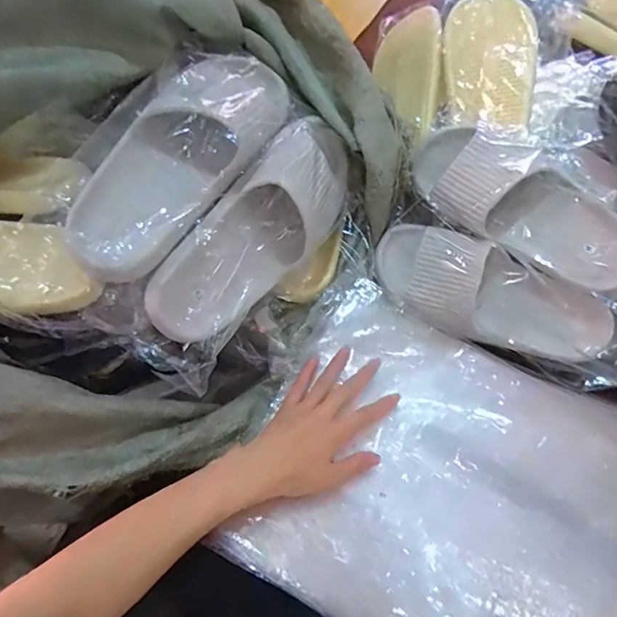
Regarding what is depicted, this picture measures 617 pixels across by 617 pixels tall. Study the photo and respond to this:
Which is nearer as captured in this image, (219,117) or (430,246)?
(219,117)

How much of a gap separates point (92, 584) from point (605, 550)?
17.77 inches

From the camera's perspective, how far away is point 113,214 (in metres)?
0.438

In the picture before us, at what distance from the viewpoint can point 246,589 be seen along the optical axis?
1.349 feet

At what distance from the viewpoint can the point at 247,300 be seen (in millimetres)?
472

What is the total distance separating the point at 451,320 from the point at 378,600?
0.938 ft

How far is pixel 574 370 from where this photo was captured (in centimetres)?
52.3

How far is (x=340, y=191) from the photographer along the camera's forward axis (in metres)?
0.553

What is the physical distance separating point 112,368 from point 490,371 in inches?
17.60

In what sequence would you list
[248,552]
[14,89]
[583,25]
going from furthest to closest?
[583,25], [14,89], [248,552]

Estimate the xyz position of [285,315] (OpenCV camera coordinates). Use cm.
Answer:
(-2.7, 0.8, 57.3)

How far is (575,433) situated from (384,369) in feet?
0.687

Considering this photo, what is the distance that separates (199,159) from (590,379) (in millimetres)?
470

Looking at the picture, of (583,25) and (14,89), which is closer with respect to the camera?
(14,89)

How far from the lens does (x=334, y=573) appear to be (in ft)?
1.375

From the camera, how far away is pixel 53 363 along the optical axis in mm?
480

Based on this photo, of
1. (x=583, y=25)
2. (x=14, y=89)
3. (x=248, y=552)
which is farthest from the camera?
(x=583, y=25)

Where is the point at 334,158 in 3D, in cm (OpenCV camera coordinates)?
(3.0, -16.9, 54.1)

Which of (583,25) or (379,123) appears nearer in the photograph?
(379,123)

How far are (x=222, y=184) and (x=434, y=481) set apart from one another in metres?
0.362

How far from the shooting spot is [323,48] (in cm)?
56.1

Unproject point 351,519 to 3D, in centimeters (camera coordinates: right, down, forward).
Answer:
(4.0, 19.7, 44.4)

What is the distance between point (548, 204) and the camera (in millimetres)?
497
